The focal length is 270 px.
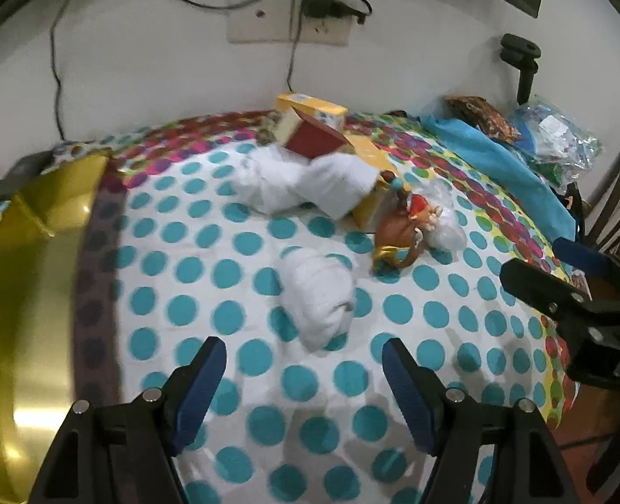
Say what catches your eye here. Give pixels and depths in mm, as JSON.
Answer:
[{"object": "smaller rolled white sock", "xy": [318, 297], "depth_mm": 145}, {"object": "dark purple outer wall", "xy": [95, 293], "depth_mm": 158}]

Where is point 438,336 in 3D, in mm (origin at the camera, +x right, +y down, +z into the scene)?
(98, 63, 181)

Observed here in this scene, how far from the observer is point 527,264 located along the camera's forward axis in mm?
100

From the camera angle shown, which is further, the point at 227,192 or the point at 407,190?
the point at 227,192

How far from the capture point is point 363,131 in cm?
36.2

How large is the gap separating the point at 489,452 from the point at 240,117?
1.590 ft

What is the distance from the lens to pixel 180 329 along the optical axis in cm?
16.4

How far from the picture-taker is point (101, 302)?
0.518 feet

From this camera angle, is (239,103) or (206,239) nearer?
(206,239)

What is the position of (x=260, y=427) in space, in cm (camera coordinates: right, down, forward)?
(-2.9, 10.4, 13.3)

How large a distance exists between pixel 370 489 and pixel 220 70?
0.49 meters

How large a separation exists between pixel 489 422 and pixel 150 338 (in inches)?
7.73

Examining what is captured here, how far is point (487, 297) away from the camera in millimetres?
207

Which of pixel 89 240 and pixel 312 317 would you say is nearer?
pixel 312 317

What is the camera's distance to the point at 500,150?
12.15 inches

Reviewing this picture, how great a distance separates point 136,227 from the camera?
21.4 centimetres

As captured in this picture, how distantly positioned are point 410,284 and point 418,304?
19mm

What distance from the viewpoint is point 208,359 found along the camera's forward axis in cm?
9.2
